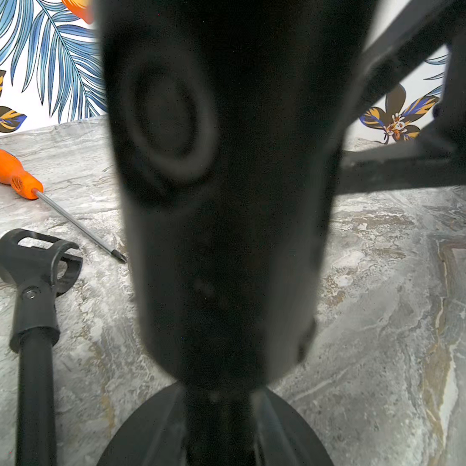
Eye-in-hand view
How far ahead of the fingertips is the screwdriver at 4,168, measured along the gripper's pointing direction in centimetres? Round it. 24cm.
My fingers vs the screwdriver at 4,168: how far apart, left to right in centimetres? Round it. 23cm to the left.
